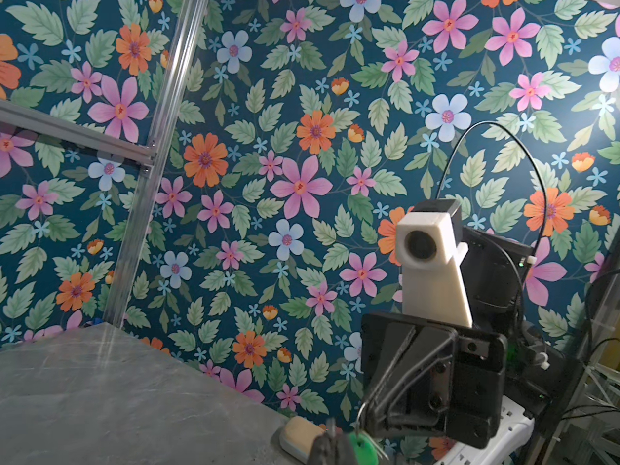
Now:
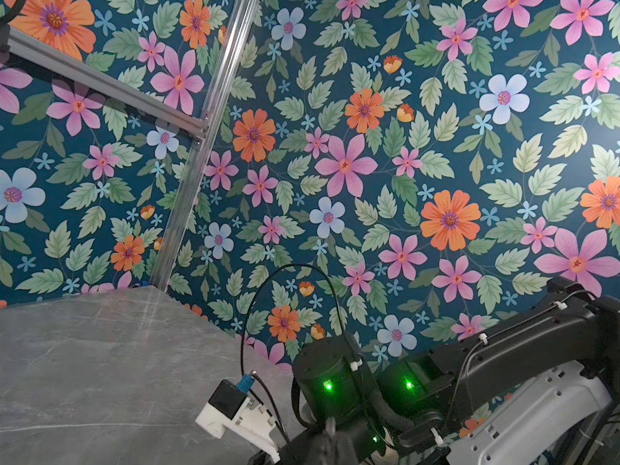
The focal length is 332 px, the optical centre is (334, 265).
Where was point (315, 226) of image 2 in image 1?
[274, 249]
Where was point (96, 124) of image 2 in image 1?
[28, 162]
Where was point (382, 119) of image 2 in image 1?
[334, 140]
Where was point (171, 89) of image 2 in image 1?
[112, 118]
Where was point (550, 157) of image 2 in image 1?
[494, 171]
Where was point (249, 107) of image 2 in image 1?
[198, 131]
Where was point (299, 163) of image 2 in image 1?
[254, 186]
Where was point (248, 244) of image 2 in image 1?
[206, 271]
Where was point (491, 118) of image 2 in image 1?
[437, 136]
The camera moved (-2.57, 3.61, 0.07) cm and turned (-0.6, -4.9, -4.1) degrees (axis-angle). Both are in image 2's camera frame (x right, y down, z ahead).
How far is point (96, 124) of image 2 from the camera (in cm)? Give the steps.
Same point in image 1: (28, 162)
Lens distortion: small, but non-square pixels can throw off triangulation
Depth ≈ 61.5 cm
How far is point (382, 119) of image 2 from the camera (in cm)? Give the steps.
Same point in image 1: (334, 140)
Lens distortion: small, but non-square pixels can throw off triangulation
Depth ≈ 72.3 cm
